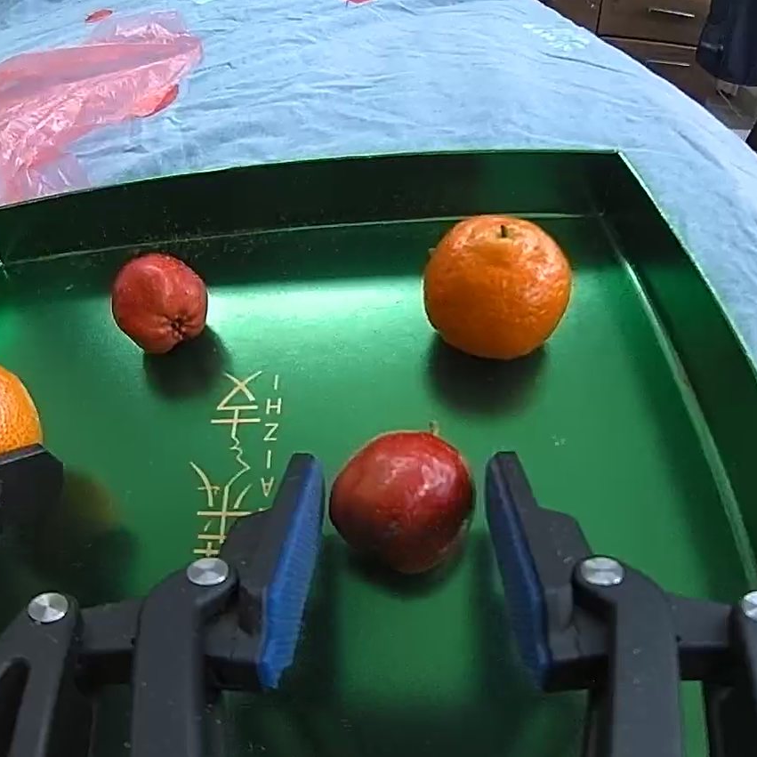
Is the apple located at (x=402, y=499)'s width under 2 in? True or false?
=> true
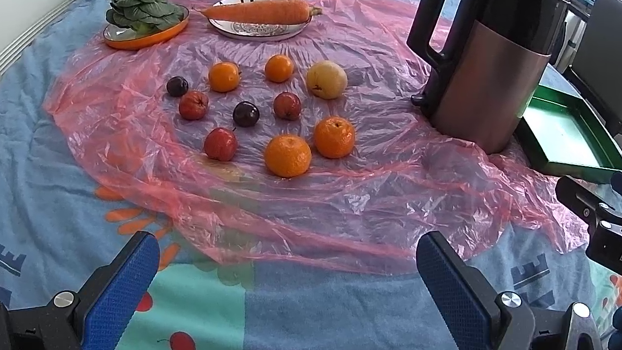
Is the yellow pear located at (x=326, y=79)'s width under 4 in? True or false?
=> true
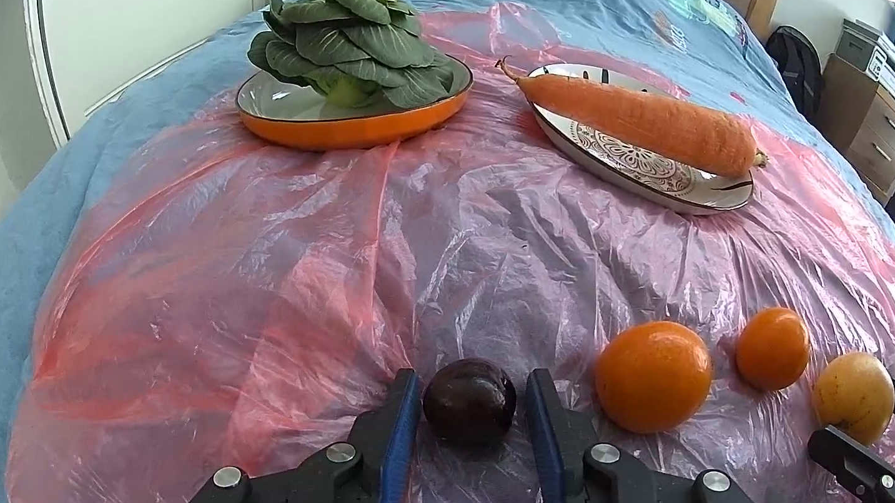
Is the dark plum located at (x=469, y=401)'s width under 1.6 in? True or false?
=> true
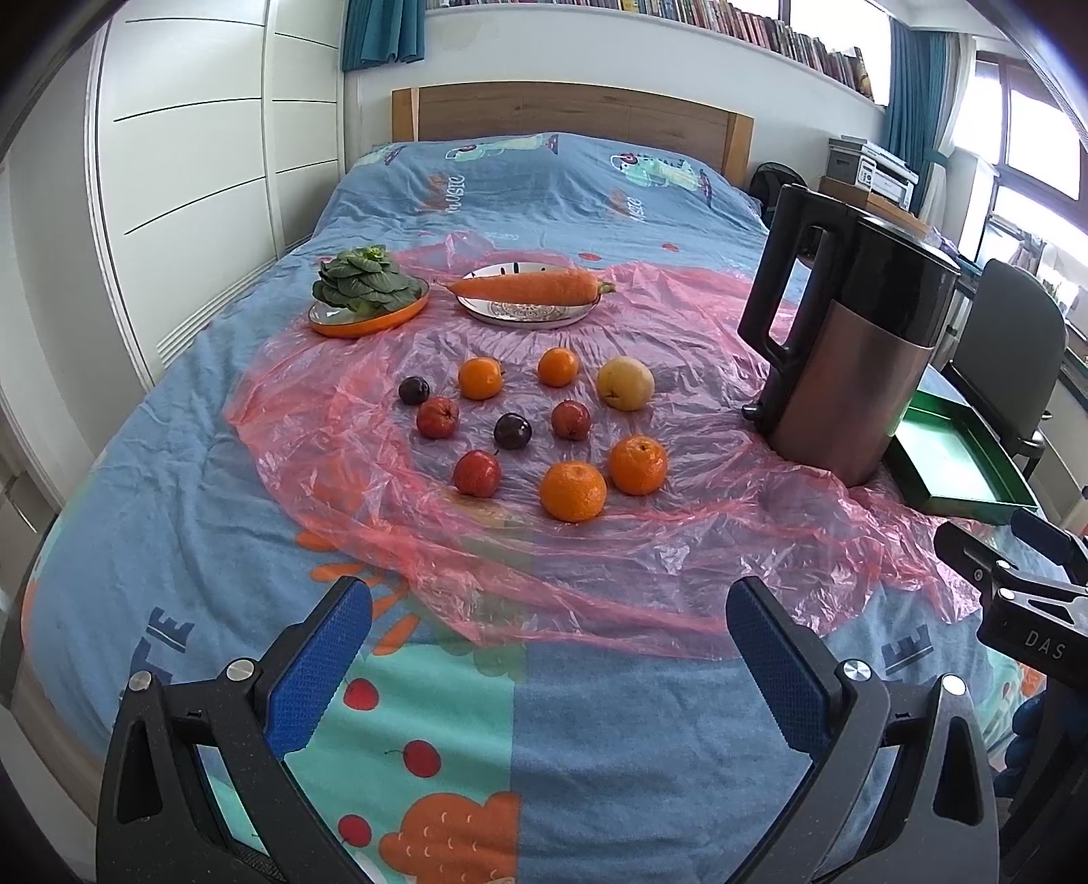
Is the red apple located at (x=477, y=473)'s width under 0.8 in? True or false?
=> false
